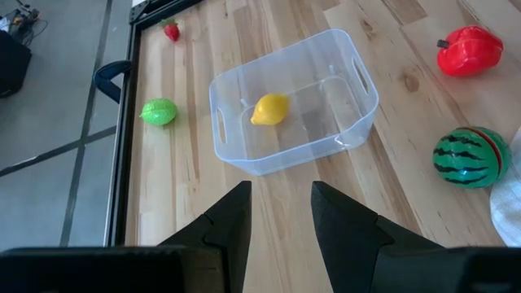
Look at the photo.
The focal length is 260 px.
Q1. Trimming the image upward from its lower edge, which of the striped melon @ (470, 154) or the yellow lemon is the last to be trimmed off?
A: the yellow lemon
B: the striped melon
A1. A

Q2. If someone said the striped melon is to the right of the yellow lemon in this photo, would they be right?
A: no
B: yes
A2. B

Q3. Treating the image as a 2D array with row 0 at the bottom, is the yellow lemon in a higher-numbered row than the striped melon?
A: no
B: yes
A3. B

Q4. If x were measured rightward from the left edge, which of the striped melon and the image centre would have the higher x, the object or the centre?
A: the object
B: the centre
A4. A

Q5. Pulling a string tight with the yellow lemon as the anchor and the green fruit @ (159, 108) as the far end, which way does it stretch in the image, left or right?
A: left
B: right
A5. A

